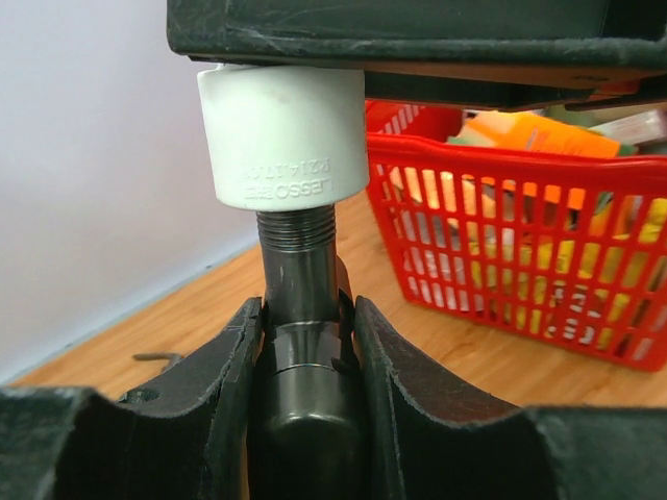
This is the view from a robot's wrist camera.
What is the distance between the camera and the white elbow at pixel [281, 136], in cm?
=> 9cm.
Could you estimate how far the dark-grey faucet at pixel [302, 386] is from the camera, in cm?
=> 9cm.
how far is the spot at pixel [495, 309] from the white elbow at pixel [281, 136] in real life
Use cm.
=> 43cm.
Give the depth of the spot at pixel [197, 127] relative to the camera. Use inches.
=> 24in.
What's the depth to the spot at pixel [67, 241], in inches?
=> 22in.
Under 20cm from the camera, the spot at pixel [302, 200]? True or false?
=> True.
